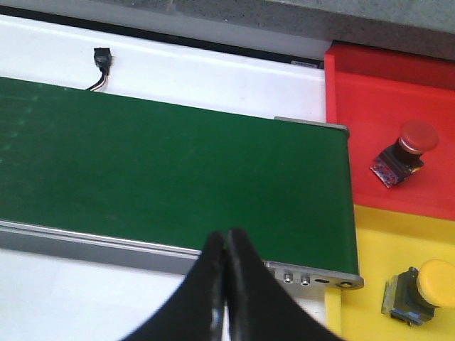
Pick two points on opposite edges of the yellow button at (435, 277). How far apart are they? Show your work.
True span ~ 3.6 cm
Edge pixels: (435, 259), (435, 306)
Span in pixels = 306 - 259 = 47 px
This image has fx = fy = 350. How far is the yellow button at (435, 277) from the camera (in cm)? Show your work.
Depth = focal length * true span / span in pixels = 350 * 3.6 / 47 = 26.8 cm
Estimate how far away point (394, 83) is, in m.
0.507
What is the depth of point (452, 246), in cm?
37.2
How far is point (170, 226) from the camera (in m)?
0.286
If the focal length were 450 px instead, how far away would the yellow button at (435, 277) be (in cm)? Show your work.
Depth = focal length * true span / span in pixels = 450 * 3.6 / 47 = 34.5 cm
